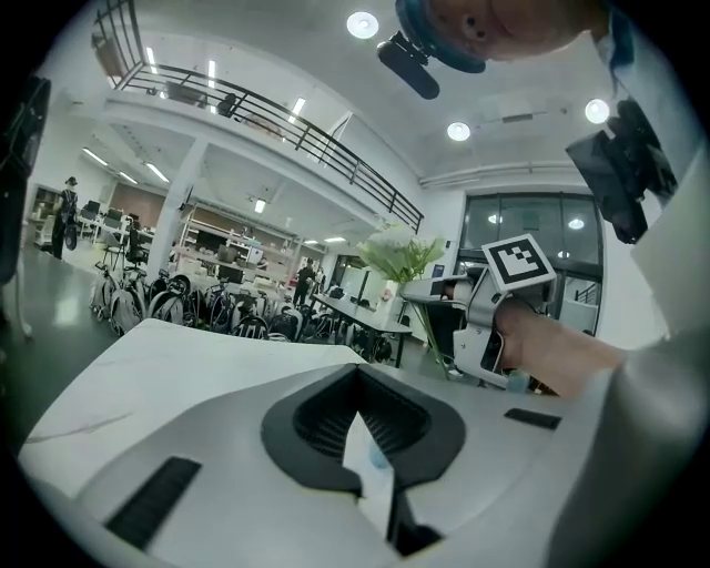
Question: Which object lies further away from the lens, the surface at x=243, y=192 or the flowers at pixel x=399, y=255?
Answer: My answer is the surface at x=243, y=192.

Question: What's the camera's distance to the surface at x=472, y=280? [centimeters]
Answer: It's roughly 16.4 centimeters from the lens.

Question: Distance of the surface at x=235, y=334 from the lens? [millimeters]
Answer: That's 1350 millimeters.

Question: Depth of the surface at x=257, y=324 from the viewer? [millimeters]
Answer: The surface at x=257, y=324 sits about 1419 millimeters away.

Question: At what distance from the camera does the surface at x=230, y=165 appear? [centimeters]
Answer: It's about 219.1 centimeters away.

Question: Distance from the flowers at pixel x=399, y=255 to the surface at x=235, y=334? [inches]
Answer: It comes to 66.7 inches.

